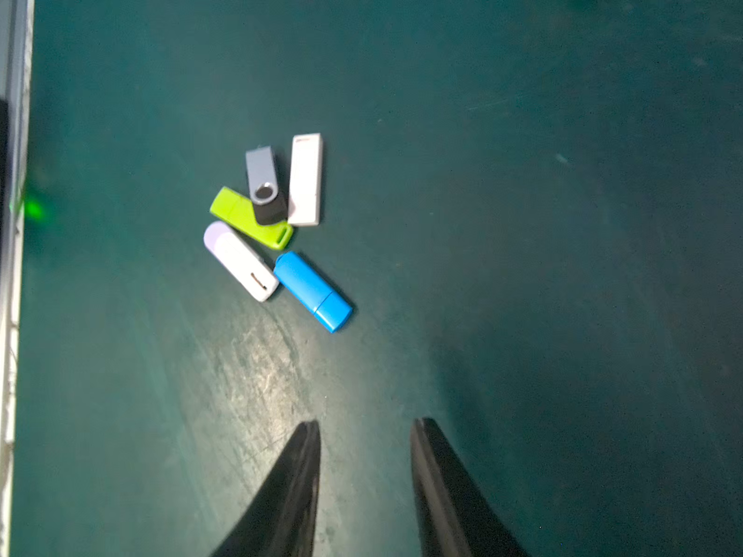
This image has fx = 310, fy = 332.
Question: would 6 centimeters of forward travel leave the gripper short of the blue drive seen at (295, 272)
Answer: yes

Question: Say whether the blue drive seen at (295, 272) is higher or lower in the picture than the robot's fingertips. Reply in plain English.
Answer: The blue drive seen at (295, 272) is higher in the picture.

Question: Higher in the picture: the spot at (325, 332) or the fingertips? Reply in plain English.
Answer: The spot at (325, 332) is higher in the picture.

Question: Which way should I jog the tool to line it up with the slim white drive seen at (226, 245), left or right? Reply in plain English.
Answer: Confirmed: left.

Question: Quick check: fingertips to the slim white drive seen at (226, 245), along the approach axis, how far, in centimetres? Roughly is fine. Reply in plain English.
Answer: 11 centimeters.

